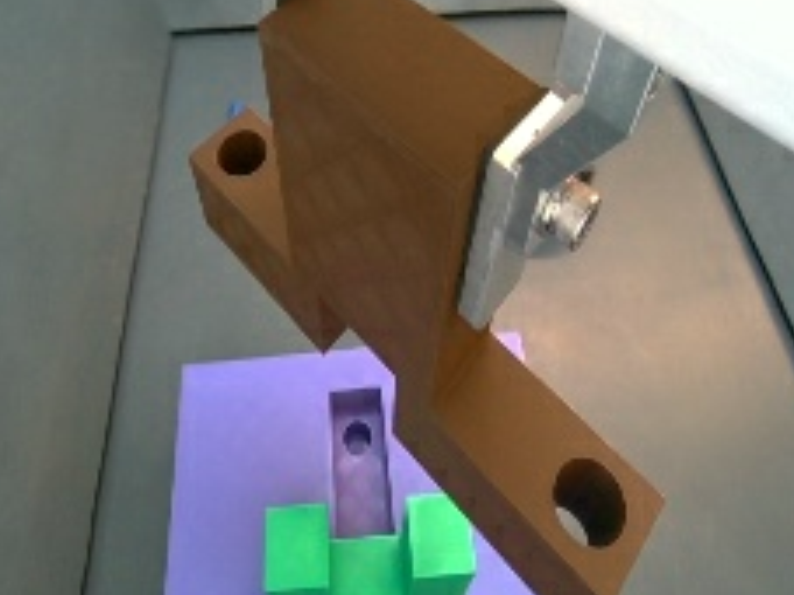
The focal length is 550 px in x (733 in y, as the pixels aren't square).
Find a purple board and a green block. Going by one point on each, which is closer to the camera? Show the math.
Purple board: at (253, 435), depth ≈ 34.6 cm
Green block: at (295, 540), depth ≈ 26.4 cm
Compare the depths: 26.4 < 34.6
Closer: green block
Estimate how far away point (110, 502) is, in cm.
38.5
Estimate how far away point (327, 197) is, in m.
0.159
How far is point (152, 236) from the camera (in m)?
0.489
